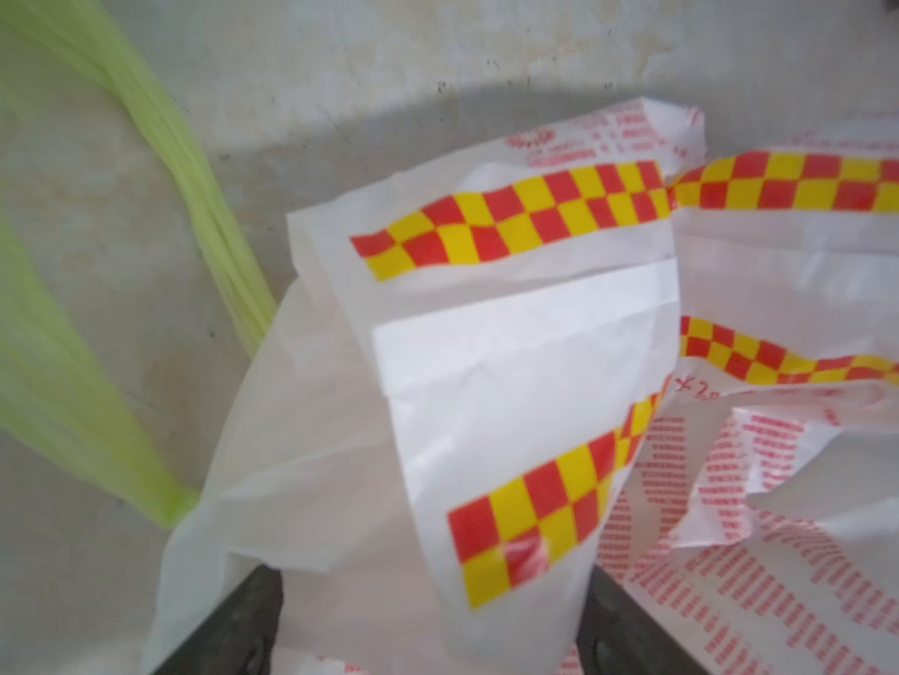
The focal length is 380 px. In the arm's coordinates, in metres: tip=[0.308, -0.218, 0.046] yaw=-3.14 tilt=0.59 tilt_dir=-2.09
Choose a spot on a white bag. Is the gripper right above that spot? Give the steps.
White bag: at (776, 540)
Where the gripper would land: (388, 531)
Offset right in the image ≈ 0.123 m
Offset up in the image ≈ -0.005 m
Image right, in the arm's axes = (cos(yaw), sin(yaw)) = (cos(-3.14), sin(-3.14)) = (-1.000, -0.002)
Image up, in the arm's axes = (-sin(yaw), cos(yaw)) = (0.002, -1.000)
Move = offset right × image right + offset up × image up = 0.123 × (-1.000, -0.002) + (-0.005) × (0.002, -1.000) = (-0.123, 0.005) m
Target = tip + move = (0.308, -0.218) + (-0.123, 0.005) = (0.185, -0.213) m
Distance to move = √((-0.123)² + 0.005²) = 0.123 m
Lined up (within 0.02 m)? 0.123 ≥ 0.02, so no
